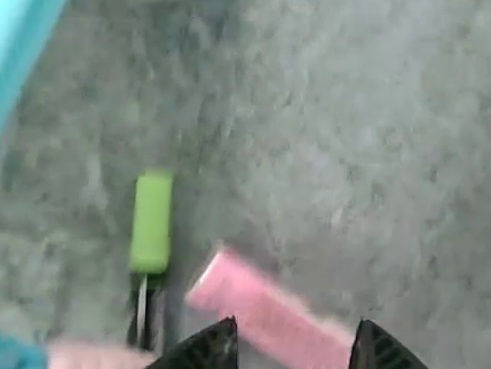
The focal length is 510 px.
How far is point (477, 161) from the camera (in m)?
0.166
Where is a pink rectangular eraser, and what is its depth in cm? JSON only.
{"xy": [277, 323], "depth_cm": 16.1}
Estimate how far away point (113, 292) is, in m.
0.155
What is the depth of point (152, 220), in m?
0.152
